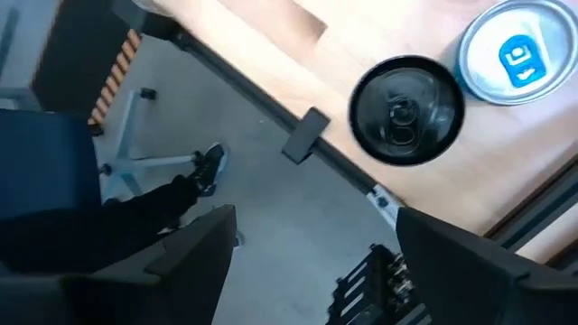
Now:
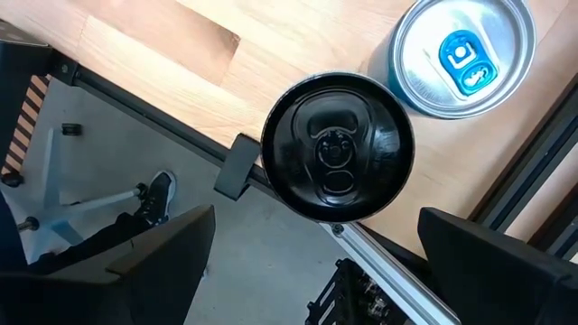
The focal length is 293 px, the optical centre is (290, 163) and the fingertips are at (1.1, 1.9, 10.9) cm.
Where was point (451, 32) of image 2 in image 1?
[512, 35]
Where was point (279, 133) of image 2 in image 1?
[365, 94]
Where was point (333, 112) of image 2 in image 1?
[407, 85]
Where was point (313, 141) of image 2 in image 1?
[388, 103]
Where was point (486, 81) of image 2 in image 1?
[535, 77]
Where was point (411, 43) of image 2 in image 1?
[477, 41]
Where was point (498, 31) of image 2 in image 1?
[554, 38]
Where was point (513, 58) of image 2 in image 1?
[563, 61]
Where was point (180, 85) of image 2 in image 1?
[268, 60]
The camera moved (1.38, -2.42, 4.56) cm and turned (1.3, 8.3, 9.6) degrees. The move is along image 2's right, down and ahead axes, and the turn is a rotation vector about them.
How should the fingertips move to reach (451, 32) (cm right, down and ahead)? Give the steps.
Match in image 1: (512, 35)
Lens distortion: small
With the camera's turn undone = (512, 35) rotated by (-1.3, -8.3, -9.6) degrees = (429, 25)
Parallax in x = 429 - 451 = -22 px
Pixels from centre = 429 - 290 = 139 px
Depth = (focal length * move right - pixels from centre * move ahead) / parallax = (293 * 1.38 - 139 * 4.56) / (-22) = (404.34 - 633.84) / (-22) = -229.5 / (-22) = 10.4 cm
Right of the camera: about 5.8 cm
Down from the camera: about -4.8 cm
From the fingertips = (right, down, depth) - fingertips = (5.8, -4.8, 10.4) - (1.1, 1.9, 10.9) = (4.7, -6.7, -0.5) cm
Between the fingers? no
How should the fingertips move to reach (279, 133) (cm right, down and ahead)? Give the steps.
Match in image 1: (365, 94)
Lens distortion: small
With the camera's turn undone = (365, 94) rotated by (-1.3, -8.3, -9.6) degrees = (309, 95)
Parallax in y = 95 - 133 = -38 px
Pixels from centre = 95 - 163 = -68 px
Depth = (focal length * move down - pixels from centre * move ahead) / parallax = (293 * (-2.42) - (-68) * 4.56) / (-38) = (-709.06 - (-310.08)) / (-38) = -398.98 / (-38) = 10.5 cm
Right of the camera = (x - centre x) * depth / focal length = (279 - 290) * 10.5 / 293 = -0.4 cm
Down from the camera = (y - centre y) * depth / focal length = (133 - 163) * 10.5 / 293 = -1.1 cm
From the fingertips = (right, down, depth) - fingertips = (-0.4, -1.1, 10.5) - (1.1, 1.9, 10.9) = (-1.5, -3.0, -0.4) cm
Between the fingers? no
